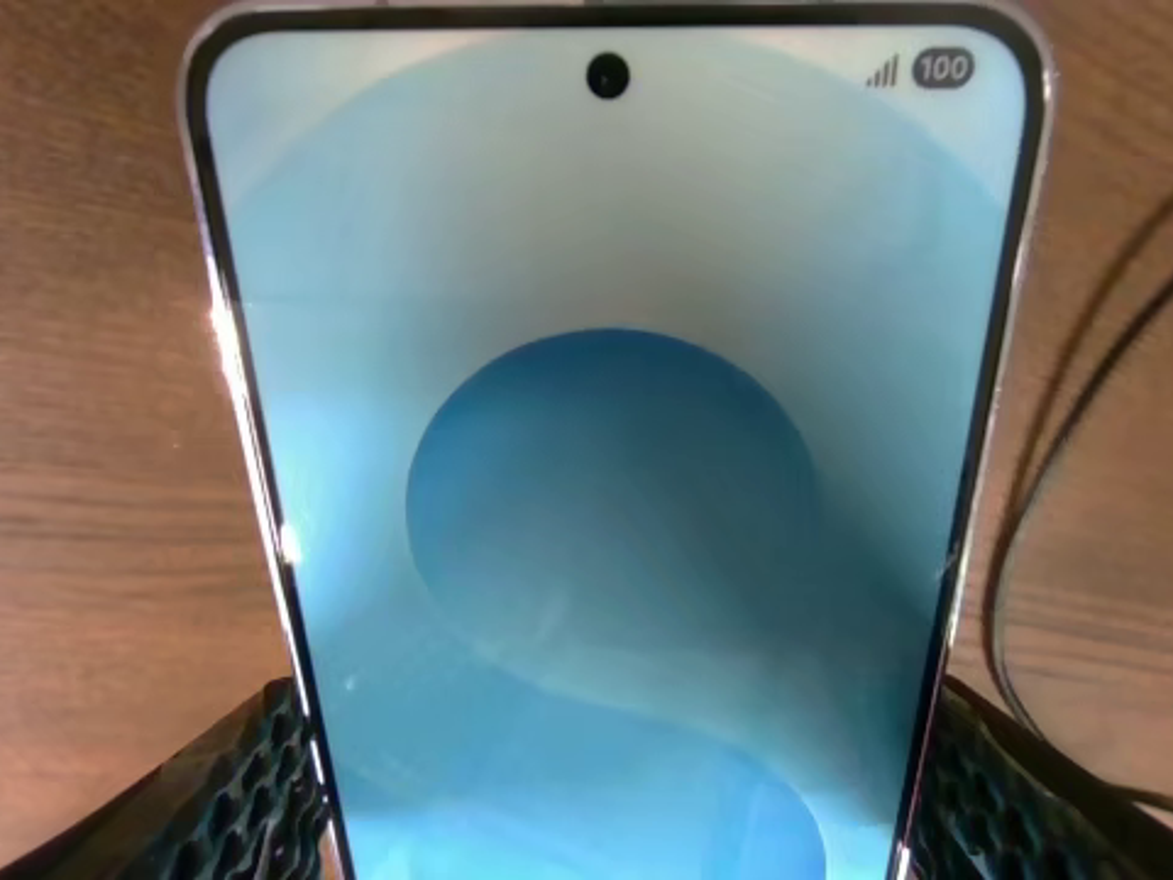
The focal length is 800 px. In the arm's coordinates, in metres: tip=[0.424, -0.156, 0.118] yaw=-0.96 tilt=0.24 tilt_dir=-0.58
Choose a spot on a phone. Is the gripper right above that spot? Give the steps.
Phone: pixel (614, 233)
Where the gripper would land: (617, 721)
Gap right in the picture ≈ -0.001 m
Gap up in the picture ≈ 0.057 m
Picture right, in the arm's axes = (cos(yaw), sin(yaw)) = (cos(-0.96), sin(-0.96)) = (0.574, -0.819)
Picture up, in the arm's axes = (-sin(yaw), cos(yaw)) = (0.819, 0.574)
Move = gap right * picture right + gap up * picture up = -0.001 * (0.574, -0.819) + 0.057 * (0.819, 0.574) = (0.046, 0.034) m
Goal = tip + move = (0.424, -0.156) + (0.046, 0.034) = (0.470, -0.122) m
Length of the move = sqrt(0.046^2 + 0.034^2) = 0.057 m
Lined up (within 0.02 m)? 0.057 >= 0.02, so no
